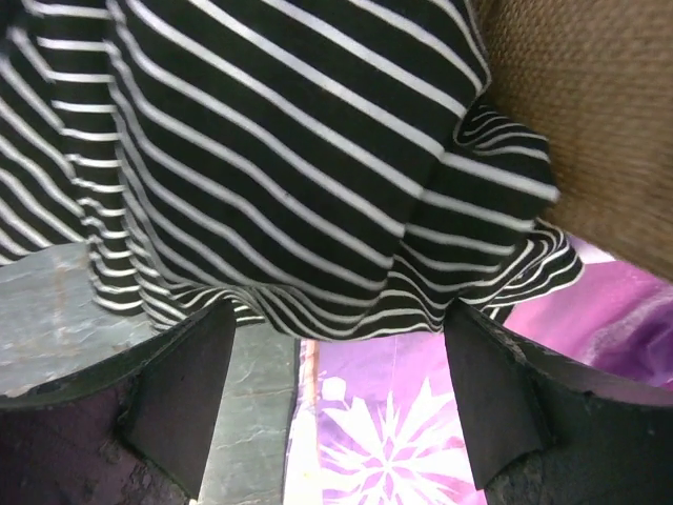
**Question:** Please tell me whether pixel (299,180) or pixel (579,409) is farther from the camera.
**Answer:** pixel (299,180)

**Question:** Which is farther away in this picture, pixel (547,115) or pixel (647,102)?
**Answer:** pixel (547,115)

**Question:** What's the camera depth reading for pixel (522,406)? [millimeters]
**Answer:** approx. 84 mm

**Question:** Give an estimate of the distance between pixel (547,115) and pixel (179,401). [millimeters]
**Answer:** approx. 115 mm

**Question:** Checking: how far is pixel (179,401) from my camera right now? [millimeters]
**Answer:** approx. 97 mm

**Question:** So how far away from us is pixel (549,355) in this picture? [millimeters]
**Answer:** approx. 92 mm

